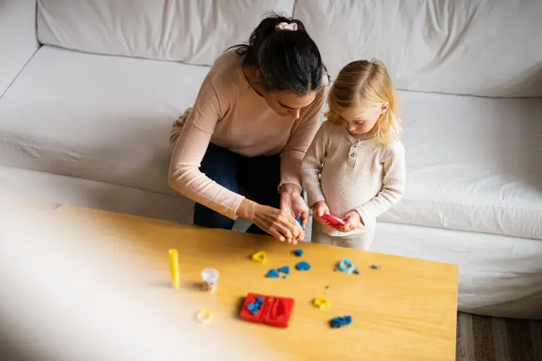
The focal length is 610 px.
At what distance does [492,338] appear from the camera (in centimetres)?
170

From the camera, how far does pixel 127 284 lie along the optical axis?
1.19m

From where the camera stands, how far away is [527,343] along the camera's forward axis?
1.68 metres

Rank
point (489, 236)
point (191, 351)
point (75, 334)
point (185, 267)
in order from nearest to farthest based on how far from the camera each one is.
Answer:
point (75, 334) < point (191, 351) < point (185, 267) < point (489, 236)

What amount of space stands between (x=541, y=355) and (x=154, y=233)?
1.08 meters

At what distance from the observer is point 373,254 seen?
4.45ft

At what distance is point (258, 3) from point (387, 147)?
85cm

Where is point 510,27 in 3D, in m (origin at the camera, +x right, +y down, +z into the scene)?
(0.74, -0.47, 1.91)

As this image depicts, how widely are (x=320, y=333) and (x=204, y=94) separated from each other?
62cm

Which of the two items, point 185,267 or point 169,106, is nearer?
point 185,267

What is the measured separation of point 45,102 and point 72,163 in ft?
0.80

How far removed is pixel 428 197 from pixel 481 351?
440mm

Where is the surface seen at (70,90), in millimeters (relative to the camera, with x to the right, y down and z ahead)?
(-638, -287, 1935)

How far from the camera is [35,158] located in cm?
179

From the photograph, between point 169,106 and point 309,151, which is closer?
point 309,151

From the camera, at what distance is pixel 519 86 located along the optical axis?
1943 mm

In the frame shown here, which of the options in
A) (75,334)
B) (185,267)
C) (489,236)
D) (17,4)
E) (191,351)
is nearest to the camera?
(75,334)

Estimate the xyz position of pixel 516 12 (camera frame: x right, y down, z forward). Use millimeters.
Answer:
(753, -514, 1899)

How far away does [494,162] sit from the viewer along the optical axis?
1.73m

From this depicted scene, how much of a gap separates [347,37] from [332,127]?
65cm

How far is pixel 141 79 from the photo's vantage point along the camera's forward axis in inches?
79.1

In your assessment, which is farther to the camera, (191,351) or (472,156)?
(472,156)

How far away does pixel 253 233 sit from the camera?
1437 mm
